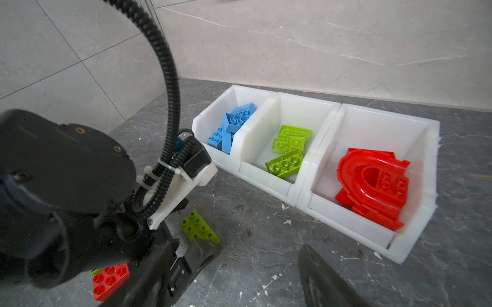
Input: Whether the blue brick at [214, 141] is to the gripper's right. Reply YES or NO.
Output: NO
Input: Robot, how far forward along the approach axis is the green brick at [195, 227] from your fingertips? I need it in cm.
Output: 12.9 cm
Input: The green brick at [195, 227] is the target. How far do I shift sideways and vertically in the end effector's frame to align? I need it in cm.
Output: 5.9 cm to the left, 12.9 cm down
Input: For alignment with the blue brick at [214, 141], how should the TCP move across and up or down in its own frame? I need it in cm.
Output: 4.3 cm to the left, 6.4 cm down
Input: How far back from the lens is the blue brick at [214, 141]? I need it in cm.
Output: 38.6 cm
